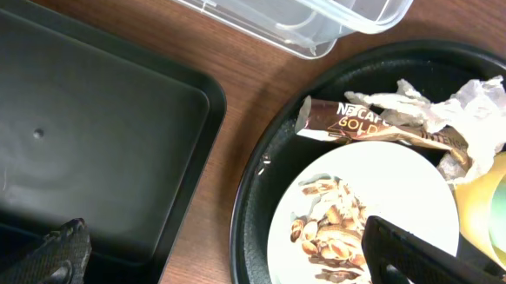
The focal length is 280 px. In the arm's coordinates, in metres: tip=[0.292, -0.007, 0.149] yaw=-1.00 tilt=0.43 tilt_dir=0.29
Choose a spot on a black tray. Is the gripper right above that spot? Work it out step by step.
Black tray: at (437, 63)
Where the gripper would land: (206, 165)
Gap right in the image ≈ 0.229 m
Gap up in the image ≈ 0.097 m
Image right, in the arm's axes = (cos(yaw), sin(yaw)) = (cos(-1.00), sin(-1.00)) = (0.540, -0.841)
Image up, in the arm's axes = (-sin(yaw), cos(yaw)) = (0.841, 0.540)
Move = gap right × image right + gap up × image up = 0.229 × (0.540, -0.841) + 0.097 × (0.841, 0.540) = (0.205, -0.140) m
New position = tip + move = (0.292, -0.007) + (0.205, -0.140) = (0.497, -0.147) m
Distance to move = √(0.205² + (-0.140)²) = 0.248 m
Lined up (within 0.02 m)? 0.248 ≥ 0.02, so no
